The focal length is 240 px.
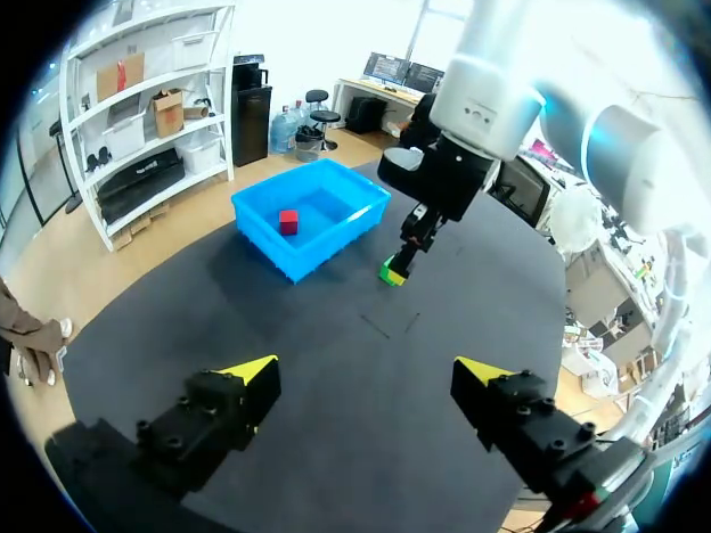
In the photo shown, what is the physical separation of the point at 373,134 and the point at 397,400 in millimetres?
3091

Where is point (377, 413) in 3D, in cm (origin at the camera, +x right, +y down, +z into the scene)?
(2.5, 17.6, 24.6)

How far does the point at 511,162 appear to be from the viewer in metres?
1.18

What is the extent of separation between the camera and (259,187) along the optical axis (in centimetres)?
35.8

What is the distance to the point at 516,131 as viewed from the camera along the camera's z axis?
145 millimetres

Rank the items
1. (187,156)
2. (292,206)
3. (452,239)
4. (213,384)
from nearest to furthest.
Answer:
(213,384) < (292,206) < (452,239) < (187,156)

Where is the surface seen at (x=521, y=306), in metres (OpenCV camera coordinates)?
(0.345, 0.083, 0.408)

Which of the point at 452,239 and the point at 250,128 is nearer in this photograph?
the point at 452,239

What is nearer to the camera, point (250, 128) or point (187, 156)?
point (187, 156)

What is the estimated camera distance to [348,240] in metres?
0.40

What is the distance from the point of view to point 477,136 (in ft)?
0.52

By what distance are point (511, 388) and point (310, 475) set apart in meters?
0.24

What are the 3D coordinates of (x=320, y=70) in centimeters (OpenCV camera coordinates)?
(-37.2, -197.8, 179.4)

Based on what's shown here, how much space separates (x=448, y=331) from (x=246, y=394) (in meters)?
0.33

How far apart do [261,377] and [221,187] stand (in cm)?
185.8

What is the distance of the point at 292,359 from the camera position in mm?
272

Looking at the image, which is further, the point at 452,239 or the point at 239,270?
the point at 452,239

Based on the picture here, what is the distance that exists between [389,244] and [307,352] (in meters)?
0.24

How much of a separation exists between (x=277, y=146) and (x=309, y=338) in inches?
83.23

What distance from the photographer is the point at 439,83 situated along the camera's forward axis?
6.653 feet

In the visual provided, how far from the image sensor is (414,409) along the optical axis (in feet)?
0.84

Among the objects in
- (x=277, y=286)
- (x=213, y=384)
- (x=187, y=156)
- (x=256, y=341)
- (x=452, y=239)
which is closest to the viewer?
(x=213, y=384)

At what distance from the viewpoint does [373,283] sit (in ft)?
1.22
